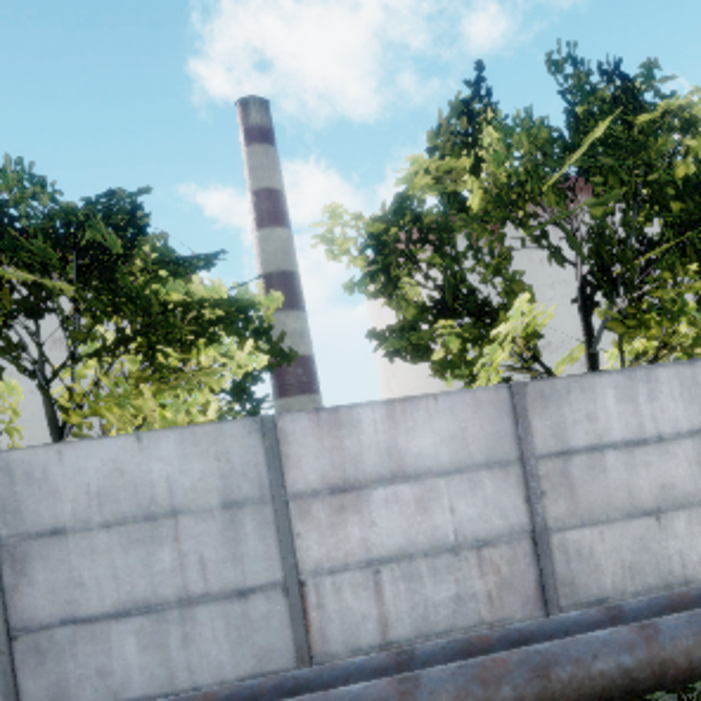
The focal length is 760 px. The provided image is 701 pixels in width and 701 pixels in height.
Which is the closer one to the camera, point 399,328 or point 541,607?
point 541,607

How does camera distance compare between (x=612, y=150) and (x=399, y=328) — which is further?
(x=399, y=328)

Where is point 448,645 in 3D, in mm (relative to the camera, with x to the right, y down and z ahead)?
(876, 2651, 6479)

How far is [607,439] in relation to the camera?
888 centimetres

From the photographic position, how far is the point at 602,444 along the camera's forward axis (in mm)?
8867

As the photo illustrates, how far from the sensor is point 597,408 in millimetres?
8951

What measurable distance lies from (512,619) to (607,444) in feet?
7.95

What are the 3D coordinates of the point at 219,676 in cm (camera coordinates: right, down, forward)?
(-139, 353, 816)

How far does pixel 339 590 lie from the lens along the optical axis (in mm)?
8385

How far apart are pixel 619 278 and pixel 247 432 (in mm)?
6250

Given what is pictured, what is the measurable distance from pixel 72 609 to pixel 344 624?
2.80 meters

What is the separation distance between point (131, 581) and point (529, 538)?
4.41 m

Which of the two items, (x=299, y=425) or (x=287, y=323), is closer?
(x=299, y=425)

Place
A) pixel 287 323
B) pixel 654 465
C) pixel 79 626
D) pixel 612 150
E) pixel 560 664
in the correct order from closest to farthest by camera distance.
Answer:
pixel 560 664 < pixel 79 626 < pixel 654 465 < pixel 612 150 < pixel 287 323

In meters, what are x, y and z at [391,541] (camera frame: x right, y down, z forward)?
(0.49, 2.20, 8.52)

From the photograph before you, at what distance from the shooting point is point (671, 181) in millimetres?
10390

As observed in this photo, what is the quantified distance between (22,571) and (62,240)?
5.76 metres

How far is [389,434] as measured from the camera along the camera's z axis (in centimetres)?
875

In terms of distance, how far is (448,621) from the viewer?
8.37 metres

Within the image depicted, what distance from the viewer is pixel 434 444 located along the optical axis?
8.76m

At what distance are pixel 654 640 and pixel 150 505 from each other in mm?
5415

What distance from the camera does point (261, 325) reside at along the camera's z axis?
15718 mm

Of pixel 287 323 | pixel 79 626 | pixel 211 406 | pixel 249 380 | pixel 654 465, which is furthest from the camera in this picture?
pixel 287 323
